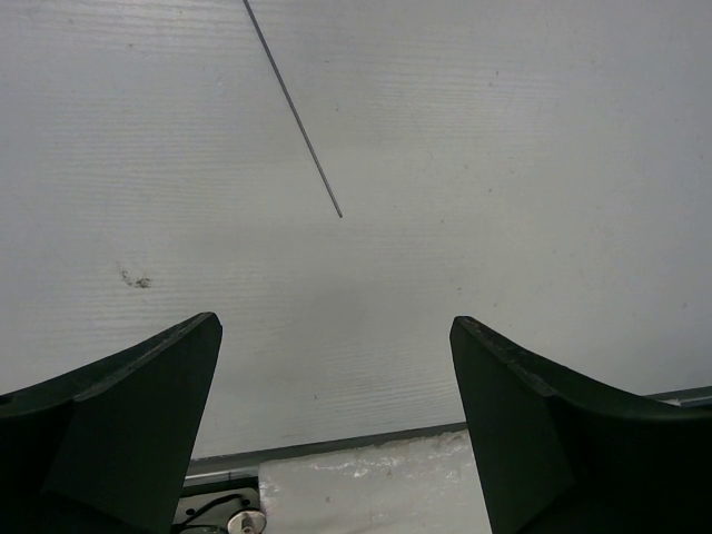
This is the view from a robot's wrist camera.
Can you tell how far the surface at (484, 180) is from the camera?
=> 29.5 centimeters
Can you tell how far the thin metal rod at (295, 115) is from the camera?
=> 25.2 centimeters
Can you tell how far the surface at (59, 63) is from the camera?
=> 21.6 centimeters
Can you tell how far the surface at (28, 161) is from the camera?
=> 22.6 centimeters
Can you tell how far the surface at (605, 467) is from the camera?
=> 6.2 centimeters
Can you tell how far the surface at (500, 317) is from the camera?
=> 33.5 centimeters
